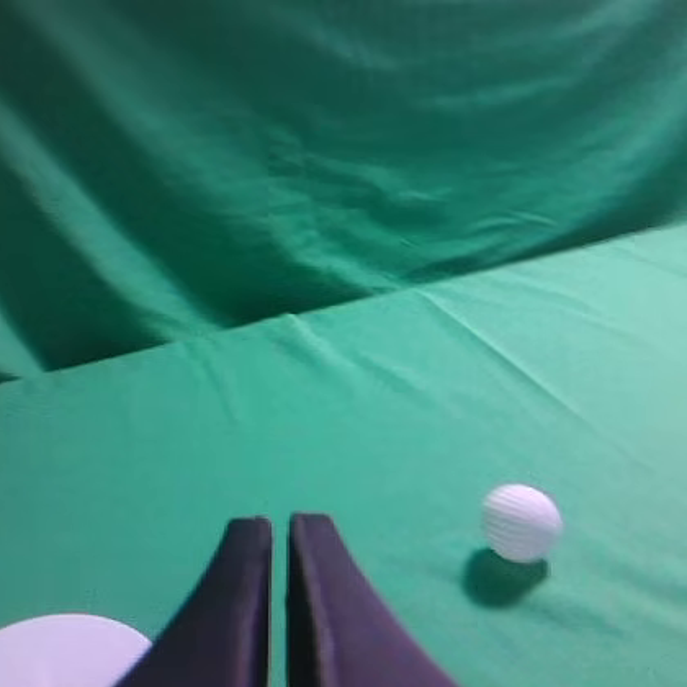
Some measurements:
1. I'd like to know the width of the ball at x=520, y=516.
0.04 m
